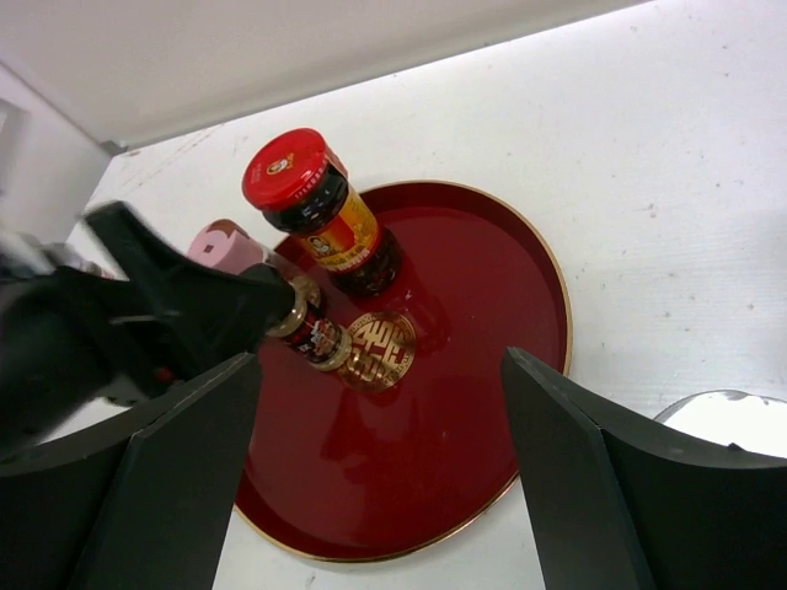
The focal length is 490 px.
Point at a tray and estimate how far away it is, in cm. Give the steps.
Location: (359, 476)
Opposite edges: (382, 559), (442, 183)
Size in the image = sqrt((442 - 382)**2 + (559 - 183)**2) = 381 px
Real size ~ 28.7 cm
Distance = focal length * real size / size in the image = 490 * 28.7 / 381 = 36.9 cm
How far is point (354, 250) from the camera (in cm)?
36.0
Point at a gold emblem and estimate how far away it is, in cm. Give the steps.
Location: (384, 334)
Opposite edges: (373, 389), (386, 312)
Size in the image = sqrt((386 - 373)**2 + (389 - 312)**2) = 78 px
Real size ~ 6.4 cm
Distance = focal length * real size / size in the image = 490 * 6.4 / 78 = 40.2 cm
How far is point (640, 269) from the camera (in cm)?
32.9
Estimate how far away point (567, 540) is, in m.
0.093
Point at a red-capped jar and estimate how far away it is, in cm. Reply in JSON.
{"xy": [296, 183], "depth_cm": 30.3}
